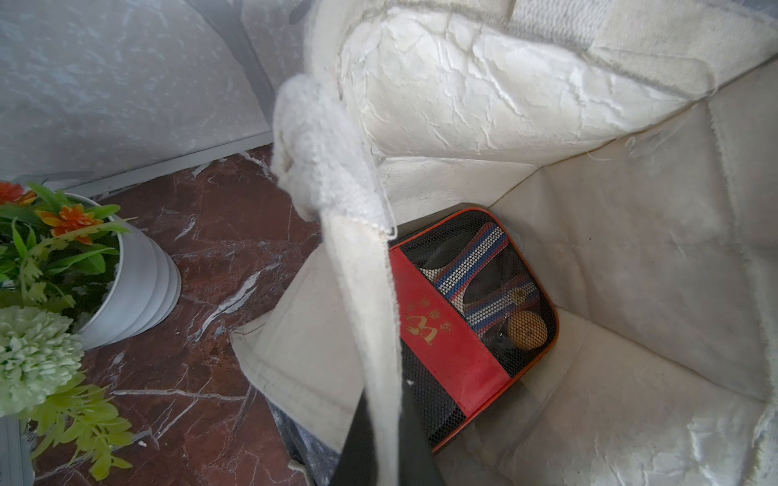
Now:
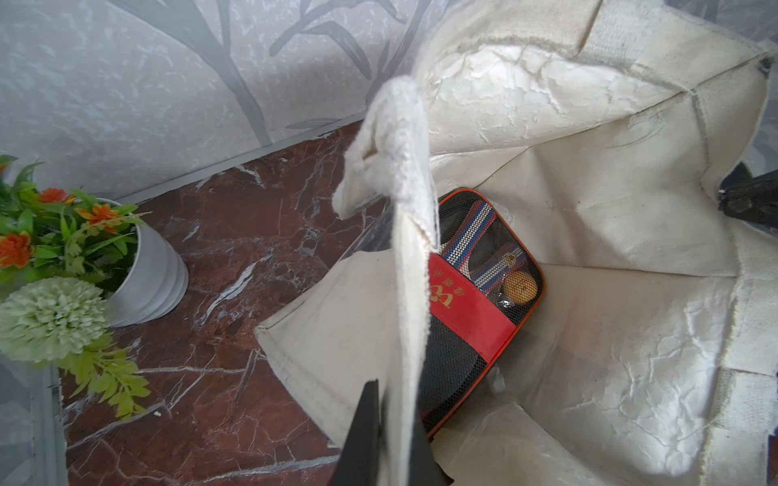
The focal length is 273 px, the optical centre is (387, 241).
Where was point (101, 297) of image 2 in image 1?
[69, 332]
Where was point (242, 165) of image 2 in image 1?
[247, 152]
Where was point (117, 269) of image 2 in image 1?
[94, 285]
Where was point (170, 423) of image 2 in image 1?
[157, 455]
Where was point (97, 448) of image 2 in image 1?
[71, 481]
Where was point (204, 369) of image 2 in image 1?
[198, 394]
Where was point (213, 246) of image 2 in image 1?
[211, 248]
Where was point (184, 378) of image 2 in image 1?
[174, 403]
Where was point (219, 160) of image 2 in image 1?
[221, 143]
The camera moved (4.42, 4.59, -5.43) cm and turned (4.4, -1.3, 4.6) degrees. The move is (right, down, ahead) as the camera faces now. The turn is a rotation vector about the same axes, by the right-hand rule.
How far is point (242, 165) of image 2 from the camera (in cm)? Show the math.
In image 1: (247, 152)
Lens distortion: small
Without the rotation = (247, 152) rotated by (-4.4, 1.3, -4.6) degrees = (252, 186)
Disparity in y = 186 - 165 = 21 px
Pixels from centre = 186 - 241 = -55 px
Depth = (focal length · move down - pixels from centre · move ahead) / disparity = (273 · 4.59 - (-55) · (-5.43)) / 21 = (1253.07 - 298.65) / 21 = 954.42 / 21 = 45.4 cm
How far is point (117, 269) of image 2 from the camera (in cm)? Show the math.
In image 1: (94, 285)
Lens distortion: small
Without the rotation = (94, 285) rotated by (-4.4, 1.3, -4.6) degrees = (107, 329)
Disparity in y = 329 - 269 = 60 px
Pixels from centre = 329 - 241 = 88 px
Depth = (focal length · move down - pixels from centre · move ahead) / disparity = (273 · 4.59 - 88 · (-5.43)) / 60 = (1253.07 - (-477.84)) / 60 = 1730.91 / 60 = 28.8 cm
